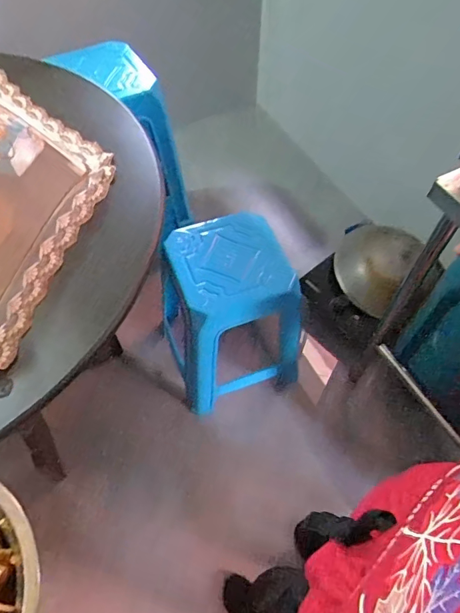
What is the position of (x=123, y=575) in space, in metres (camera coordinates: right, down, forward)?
(-0.262, 0.663, 1.108)

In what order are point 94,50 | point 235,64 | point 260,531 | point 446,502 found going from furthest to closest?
point 260,531 → point 94,50 → point 235,64 → point 446,502

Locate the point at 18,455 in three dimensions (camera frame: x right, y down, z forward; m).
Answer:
(-0.527, 0.371, 1.117)

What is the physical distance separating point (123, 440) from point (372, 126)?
3.427ft

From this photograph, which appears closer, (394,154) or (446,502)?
(446,502)

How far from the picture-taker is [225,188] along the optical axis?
164.5 cm

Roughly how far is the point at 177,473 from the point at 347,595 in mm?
888

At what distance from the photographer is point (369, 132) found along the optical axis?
113.1 centimetres

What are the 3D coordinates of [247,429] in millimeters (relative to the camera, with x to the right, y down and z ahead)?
(49, 356, 1300)

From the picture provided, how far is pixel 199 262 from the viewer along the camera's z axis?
3.525ft

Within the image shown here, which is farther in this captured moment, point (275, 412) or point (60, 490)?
point (275, 412)

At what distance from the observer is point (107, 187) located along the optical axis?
76.9 cm

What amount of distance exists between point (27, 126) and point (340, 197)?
3.937 ft

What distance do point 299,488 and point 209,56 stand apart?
1.18 m

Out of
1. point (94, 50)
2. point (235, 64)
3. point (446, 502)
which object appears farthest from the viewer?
point (94, 50)

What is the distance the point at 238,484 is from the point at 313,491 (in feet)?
0.70

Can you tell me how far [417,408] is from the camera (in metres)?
1.27

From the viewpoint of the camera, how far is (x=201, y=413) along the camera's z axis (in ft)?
4.32

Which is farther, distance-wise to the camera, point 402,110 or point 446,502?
point 402,110

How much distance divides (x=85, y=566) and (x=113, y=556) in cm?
6.8

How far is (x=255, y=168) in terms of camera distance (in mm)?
1510

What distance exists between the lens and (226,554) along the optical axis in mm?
1191

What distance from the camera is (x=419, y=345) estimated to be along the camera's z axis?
1166 mm
